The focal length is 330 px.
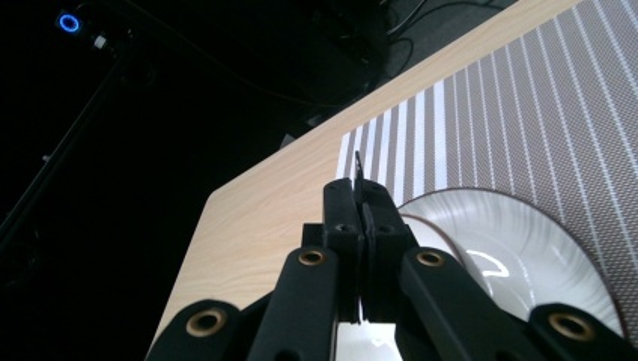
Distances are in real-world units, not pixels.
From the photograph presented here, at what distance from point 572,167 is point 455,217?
77 millimetres

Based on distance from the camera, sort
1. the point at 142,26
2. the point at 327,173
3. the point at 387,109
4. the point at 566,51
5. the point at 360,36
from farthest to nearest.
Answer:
the point at 360,36 > the point at 142,26 > the point at 327,173 > the point at 387,109 > the point at 566,51

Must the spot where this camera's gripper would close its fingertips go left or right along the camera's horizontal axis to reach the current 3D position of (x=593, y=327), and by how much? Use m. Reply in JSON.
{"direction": "right", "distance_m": 0.037}

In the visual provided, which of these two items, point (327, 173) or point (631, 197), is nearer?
point (631, 197)

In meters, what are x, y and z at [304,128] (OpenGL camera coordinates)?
(-0.073, 0.275, -1.744)

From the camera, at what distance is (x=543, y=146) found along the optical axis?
22.6 centimetres

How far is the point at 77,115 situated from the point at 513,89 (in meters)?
1.350

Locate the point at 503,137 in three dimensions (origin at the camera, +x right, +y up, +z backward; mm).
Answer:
(144, 33, -254)

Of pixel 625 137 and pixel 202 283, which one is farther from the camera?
pixel 202 283

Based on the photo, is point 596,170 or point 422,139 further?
point 422,139

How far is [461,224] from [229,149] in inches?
56.14

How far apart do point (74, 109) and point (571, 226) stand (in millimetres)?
1419

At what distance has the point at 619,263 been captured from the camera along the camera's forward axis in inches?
6.63

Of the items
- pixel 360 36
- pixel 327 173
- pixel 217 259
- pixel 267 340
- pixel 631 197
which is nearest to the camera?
pixel 267 340

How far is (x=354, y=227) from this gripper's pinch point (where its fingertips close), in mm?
30

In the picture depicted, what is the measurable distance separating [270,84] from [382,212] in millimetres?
1556

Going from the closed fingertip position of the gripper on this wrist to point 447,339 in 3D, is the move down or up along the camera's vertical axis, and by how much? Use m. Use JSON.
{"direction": "down", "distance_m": 0.019}

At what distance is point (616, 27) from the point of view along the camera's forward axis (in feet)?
0.741

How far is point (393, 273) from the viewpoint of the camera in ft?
0.261

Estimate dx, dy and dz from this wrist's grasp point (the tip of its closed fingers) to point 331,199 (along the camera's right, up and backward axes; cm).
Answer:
(-0.5, 0.1, 1.0)

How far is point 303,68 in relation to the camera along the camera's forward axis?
1526mm

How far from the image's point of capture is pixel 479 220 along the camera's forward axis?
22.0cm

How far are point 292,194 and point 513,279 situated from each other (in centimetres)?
32.4

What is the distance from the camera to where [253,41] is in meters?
1.410

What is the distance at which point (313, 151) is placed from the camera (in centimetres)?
49.1

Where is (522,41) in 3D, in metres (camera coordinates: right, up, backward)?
(0.178, 0.121, -0.282)

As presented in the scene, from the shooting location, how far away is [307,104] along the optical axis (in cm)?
164.5
